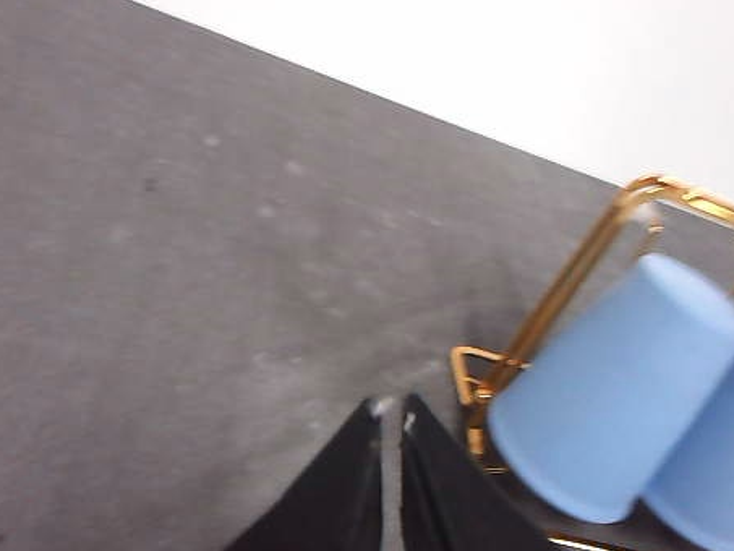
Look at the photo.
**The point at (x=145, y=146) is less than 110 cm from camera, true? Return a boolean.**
True

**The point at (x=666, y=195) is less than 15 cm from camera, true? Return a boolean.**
False

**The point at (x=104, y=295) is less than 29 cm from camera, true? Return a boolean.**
False

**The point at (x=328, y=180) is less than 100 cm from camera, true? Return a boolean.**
True

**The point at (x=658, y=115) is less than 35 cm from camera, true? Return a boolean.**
False

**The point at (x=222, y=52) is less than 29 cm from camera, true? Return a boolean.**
False

